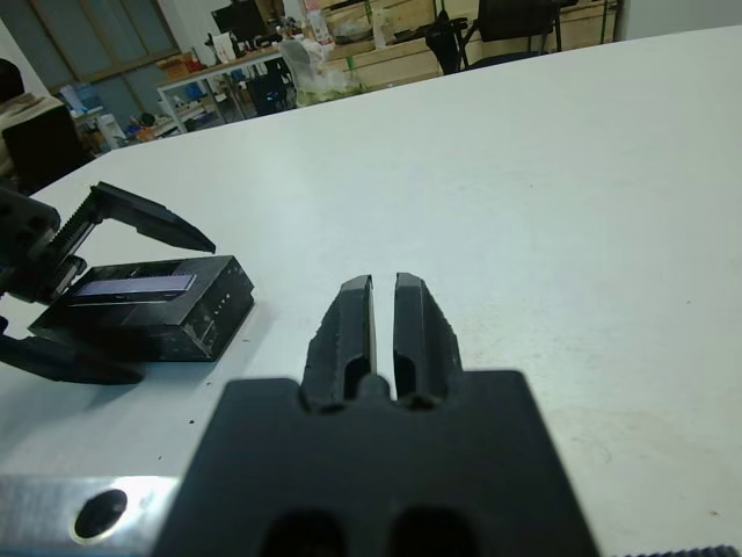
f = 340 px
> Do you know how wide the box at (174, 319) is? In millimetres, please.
approximately 60 millimetres
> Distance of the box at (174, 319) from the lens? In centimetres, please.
approximately 17 centimetres
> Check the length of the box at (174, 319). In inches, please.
approximately 5 inches
